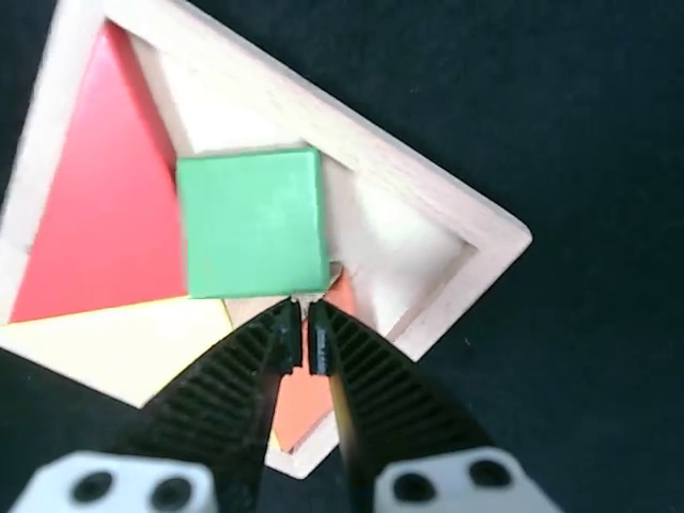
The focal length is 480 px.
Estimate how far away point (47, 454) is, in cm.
18.4
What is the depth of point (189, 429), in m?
0.087
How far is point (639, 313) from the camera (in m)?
0.145
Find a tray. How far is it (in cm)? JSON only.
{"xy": [455, 208], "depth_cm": 12.7}
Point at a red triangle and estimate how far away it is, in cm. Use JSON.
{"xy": [96, 203], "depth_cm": 12.9}
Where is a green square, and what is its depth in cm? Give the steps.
Position in the image: (254, 223)
Opposite edges: (248, 152), (260, 296)
Apparent size = √((260 - 248)² + (296 - 152)²) = 144 px
Real size ≈ 3.8 cm
Distance from the camera = focal length × real size / apparent size = 480 × 3.8 / 144 = 12.7 cm
